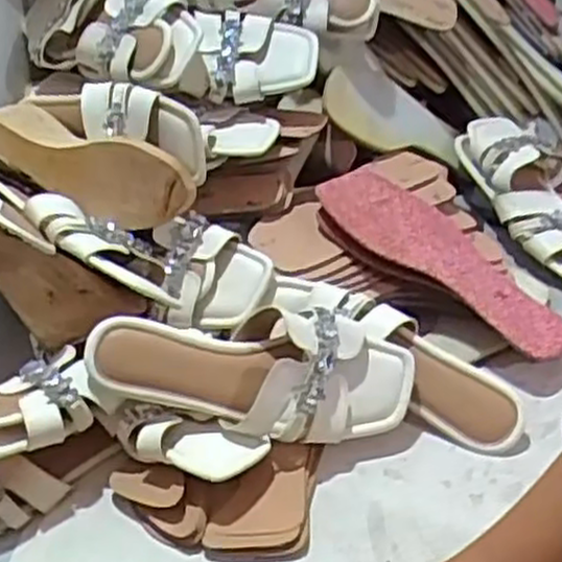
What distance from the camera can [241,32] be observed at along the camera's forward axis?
737 mm

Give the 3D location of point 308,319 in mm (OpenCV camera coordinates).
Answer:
(20, 28, 616)

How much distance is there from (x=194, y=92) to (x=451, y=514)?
415 millimetres

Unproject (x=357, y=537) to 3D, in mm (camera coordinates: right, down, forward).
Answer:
(54, 183, 588)

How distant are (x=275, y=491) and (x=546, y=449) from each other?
211 millimetres

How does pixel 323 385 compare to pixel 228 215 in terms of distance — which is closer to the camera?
pixel 323 385

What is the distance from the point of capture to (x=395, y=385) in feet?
2.10

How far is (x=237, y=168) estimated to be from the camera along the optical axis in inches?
28.86

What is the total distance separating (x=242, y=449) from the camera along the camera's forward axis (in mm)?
606

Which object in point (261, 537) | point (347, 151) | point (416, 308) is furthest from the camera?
point (347, 151)

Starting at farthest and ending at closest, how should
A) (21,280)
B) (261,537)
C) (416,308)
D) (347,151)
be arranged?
1. (347,151)
2. (416,308)
3. (21,280)
4. (261,537)

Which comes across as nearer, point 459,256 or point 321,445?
point 321,445

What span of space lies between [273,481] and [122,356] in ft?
0.48

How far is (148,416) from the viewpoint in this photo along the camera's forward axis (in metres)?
0.62

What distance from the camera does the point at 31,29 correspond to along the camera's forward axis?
2.777 ft

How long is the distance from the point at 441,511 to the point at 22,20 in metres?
0.62

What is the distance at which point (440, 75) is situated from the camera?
88.6 centimetres

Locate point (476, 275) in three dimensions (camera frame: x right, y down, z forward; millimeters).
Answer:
(167, -5, 716)

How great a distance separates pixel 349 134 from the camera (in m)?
0.82

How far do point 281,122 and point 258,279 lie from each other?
0.16m

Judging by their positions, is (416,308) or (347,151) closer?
(416,308)

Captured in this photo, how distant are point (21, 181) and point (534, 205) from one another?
0.48m

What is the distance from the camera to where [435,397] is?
64.7 centimetres
